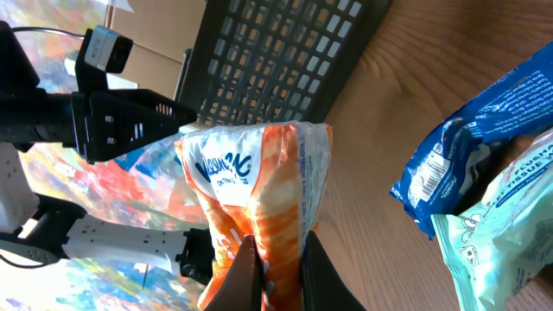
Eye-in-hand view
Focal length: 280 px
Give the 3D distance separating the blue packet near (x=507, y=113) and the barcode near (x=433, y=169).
approximately 2 inches
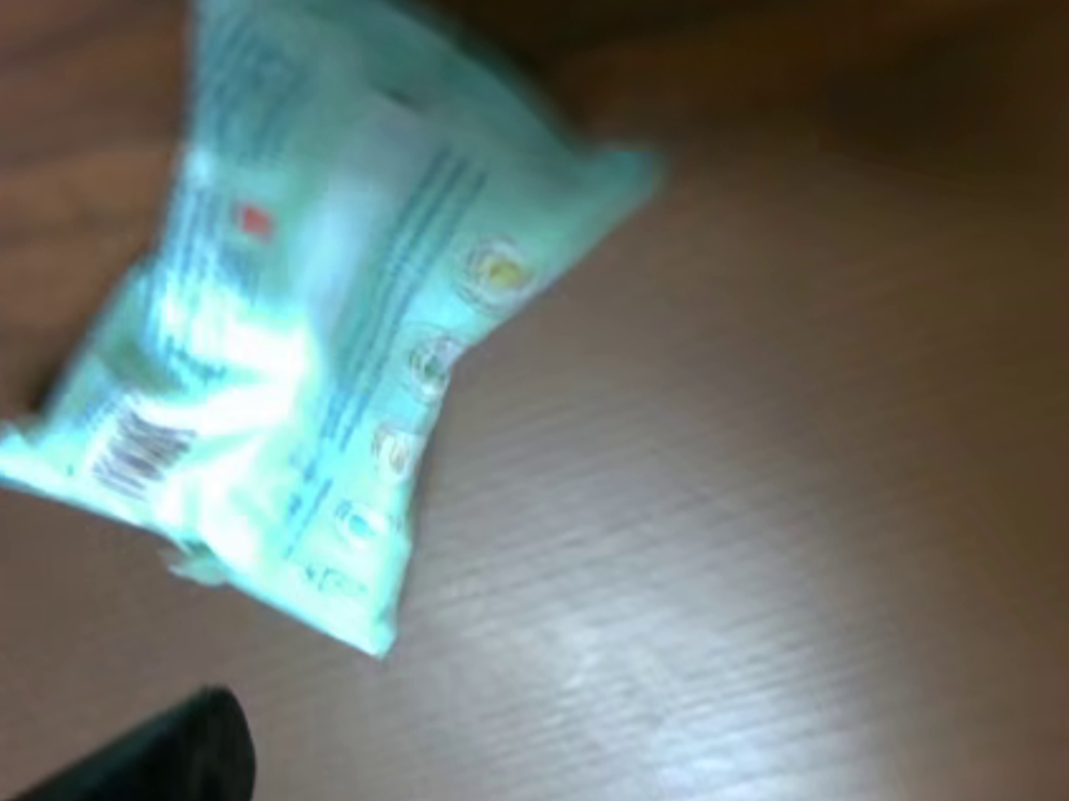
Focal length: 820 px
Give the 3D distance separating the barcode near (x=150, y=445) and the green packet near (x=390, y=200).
approximately 3 inches
